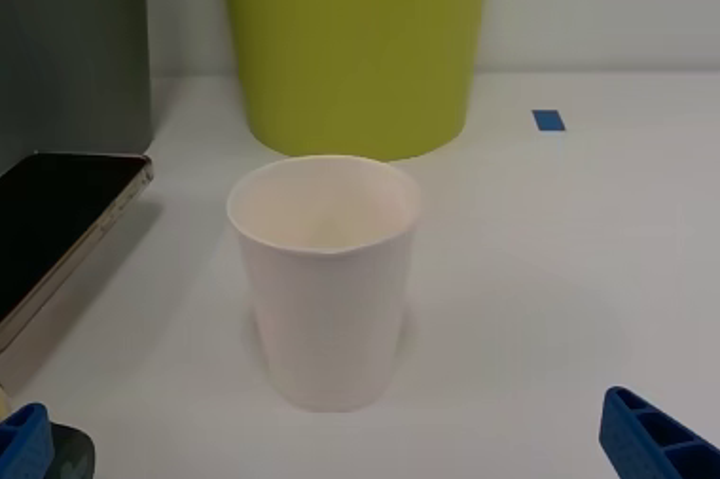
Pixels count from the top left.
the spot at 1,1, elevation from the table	0.121 m
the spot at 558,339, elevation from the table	0.000 m
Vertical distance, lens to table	0.213 m
